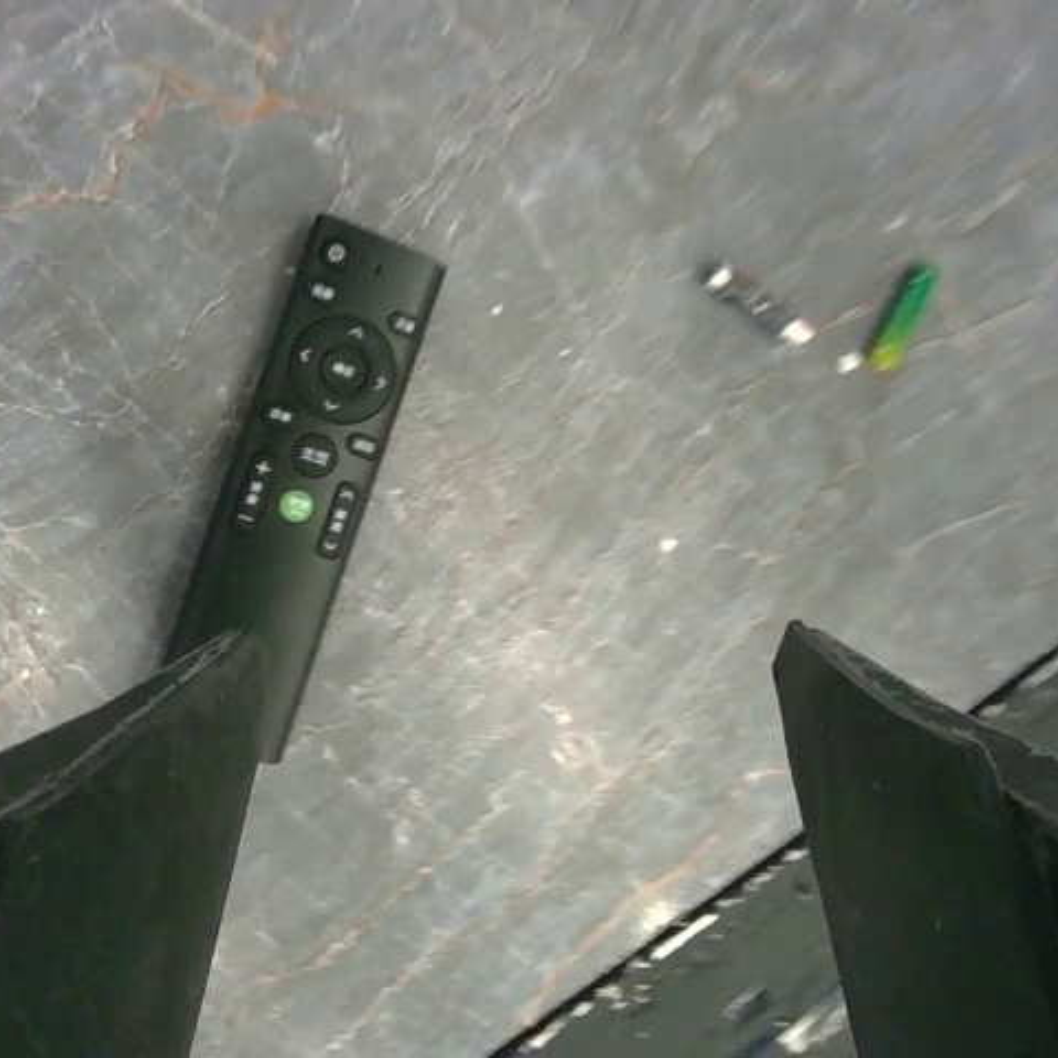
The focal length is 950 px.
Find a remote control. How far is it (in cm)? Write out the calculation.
Position in the image: (353, 318)
Endpoints: (229, 465), (363, 510)
Apparent span = √((363 - 229)² + (510 - 465)²) = 141 px
Real span ≈ 3.8 cm
Distance = focal length × real span / apparent span = 950 × 3.8 / 141 = 25.6 cm
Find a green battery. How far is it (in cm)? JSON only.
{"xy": [900, 320], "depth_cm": 34.5}
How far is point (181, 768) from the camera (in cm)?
11.4
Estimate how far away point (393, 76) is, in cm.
27.6
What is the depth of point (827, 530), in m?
0.348
